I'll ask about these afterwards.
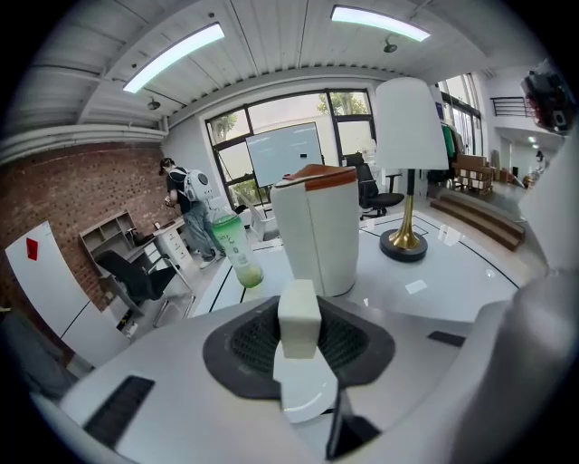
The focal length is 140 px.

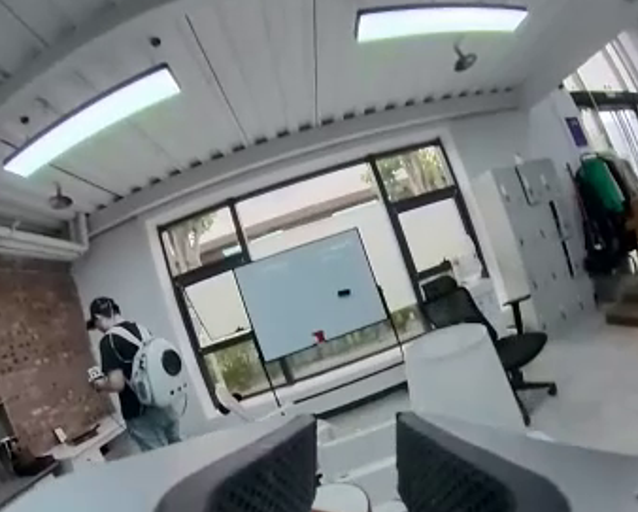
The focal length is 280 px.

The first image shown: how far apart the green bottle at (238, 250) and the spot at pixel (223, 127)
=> Approx. 336.6 cm
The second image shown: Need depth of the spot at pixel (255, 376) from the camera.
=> Approx. 313.3 cm
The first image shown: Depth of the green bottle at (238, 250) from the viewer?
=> Approx. 27.5 cm
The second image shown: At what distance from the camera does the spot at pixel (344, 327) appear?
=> Approx. 251.3 cm
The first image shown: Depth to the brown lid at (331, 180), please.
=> Approx. 16.0 cm
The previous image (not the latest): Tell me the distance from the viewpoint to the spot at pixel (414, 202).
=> Approx. 227.4 cm
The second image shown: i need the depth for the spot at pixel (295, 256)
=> Approx. 258.4 cm
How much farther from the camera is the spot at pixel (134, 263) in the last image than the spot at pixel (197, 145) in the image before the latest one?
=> 73.8 cm
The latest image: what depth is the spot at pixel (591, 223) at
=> Approx. 240.0 cm
